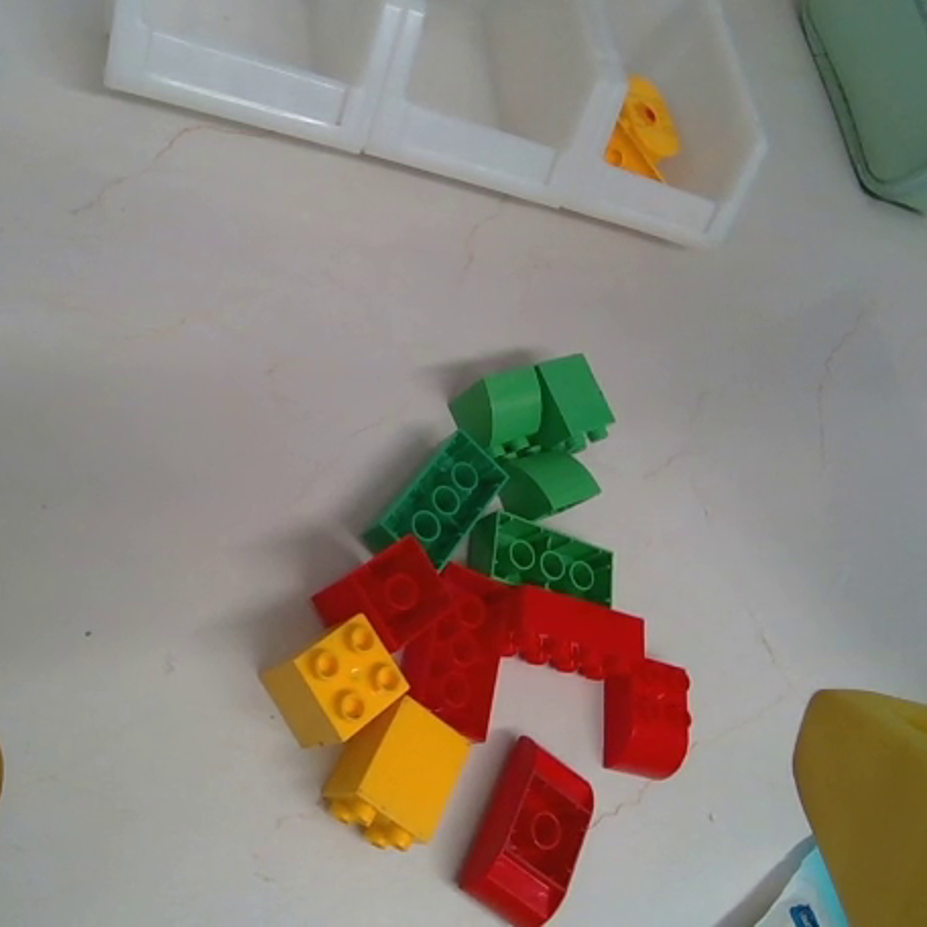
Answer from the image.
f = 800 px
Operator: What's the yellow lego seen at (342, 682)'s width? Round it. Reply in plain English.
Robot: Approximately 3 cm.
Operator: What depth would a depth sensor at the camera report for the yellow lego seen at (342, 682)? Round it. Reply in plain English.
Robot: Its depth is about 26 cm.
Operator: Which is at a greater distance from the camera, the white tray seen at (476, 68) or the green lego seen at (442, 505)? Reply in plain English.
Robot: It would be the white tray.
